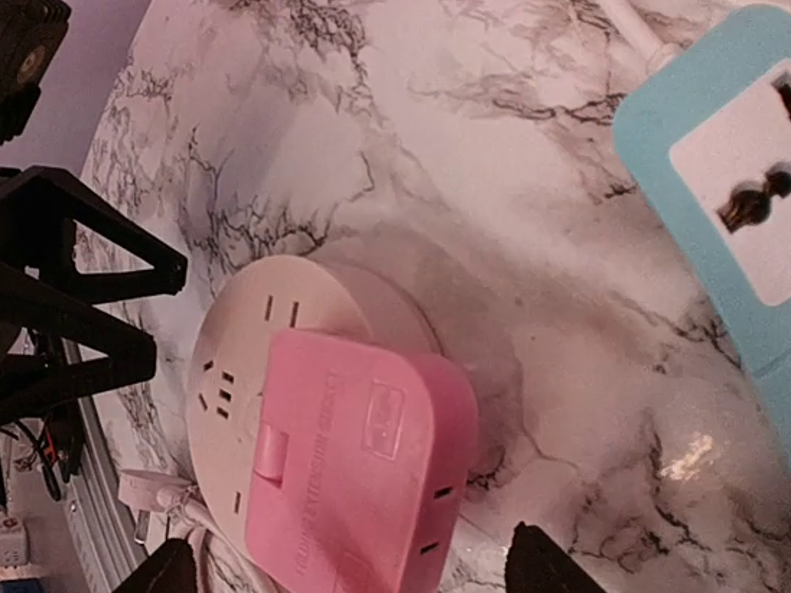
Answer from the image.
Q: In image terms, which way, left or right, should the gripper shift to go from the blue power strip seen at [745, 188] over to the pink plug seen at [354, 482]?
A: left
Q: Which direction, right or left, should a viewer glance to move from the pink plug seen at [354, 482] over to the blue power strip seen at [745, 188] in this picture?
A: right
Q: To bring the camera into contact with one of the pink plug seen at [354, 482] or the blue power strip seen at [745, 188], which needs less travel?
A: the blue power strip
